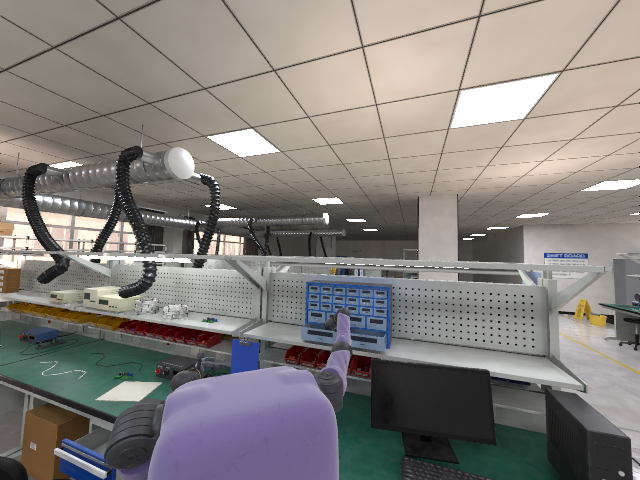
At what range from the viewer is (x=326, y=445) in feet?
1.964

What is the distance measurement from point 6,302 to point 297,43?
6072 mm

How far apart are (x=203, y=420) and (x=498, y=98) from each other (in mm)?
2598

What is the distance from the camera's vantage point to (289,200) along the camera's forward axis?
5709 mm

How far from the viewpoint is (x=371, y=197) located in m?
5.236

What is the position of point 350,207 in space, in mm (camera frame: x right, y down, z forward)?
(766, -817, 6340)

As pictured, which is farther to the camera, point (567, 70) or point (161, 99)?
point (161, 99)

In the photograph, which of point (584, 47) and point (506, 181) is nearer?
point (584, 47)

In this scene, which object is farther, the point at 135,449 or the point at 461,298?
the point at 461,298

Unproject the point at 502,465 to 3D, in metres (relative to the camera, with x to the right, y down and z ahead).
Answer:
(0.779, 0.962, 1.077)

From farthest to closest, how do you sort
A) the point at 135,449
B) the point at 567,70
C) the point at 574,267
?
the point at 567,70
the point at 574,267
the point at 135,449

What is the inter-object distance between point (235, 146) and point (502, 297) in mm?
2865

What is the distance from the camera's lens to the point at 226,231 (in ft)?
25.637

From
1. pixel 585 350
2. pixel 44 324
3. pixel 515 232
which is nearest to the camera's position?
pixel 44 324

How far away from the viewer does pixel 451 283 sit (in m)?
1.509

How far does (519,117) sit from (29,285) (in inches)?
219.99

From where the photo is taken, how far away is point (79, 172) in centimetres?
256.5

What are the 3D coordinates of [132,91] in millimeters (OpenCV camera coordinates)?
(-1463, -1159, 1969)

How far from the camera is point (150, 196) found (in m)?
5.648

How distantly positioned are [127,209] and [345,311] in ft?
6.305

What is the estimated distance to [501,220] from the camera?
7.794 m

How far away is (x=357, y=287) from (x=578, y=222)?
10041 mm

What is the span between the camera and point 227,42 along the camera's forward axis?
1.492 meters
